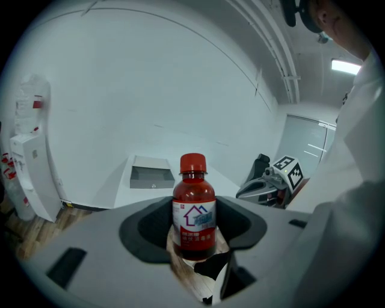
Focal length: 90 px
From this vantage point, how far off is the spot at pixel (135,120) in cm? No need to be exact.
About 58 centimeters

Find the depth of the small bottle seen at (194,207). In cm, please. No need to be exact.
About 7 centimeters

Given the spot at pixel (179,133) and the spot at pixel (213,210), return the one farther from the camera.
The spot at pixel (179,133)

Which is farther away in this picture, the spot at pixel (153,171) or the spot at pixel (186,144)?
The spot at pixel (186,144)

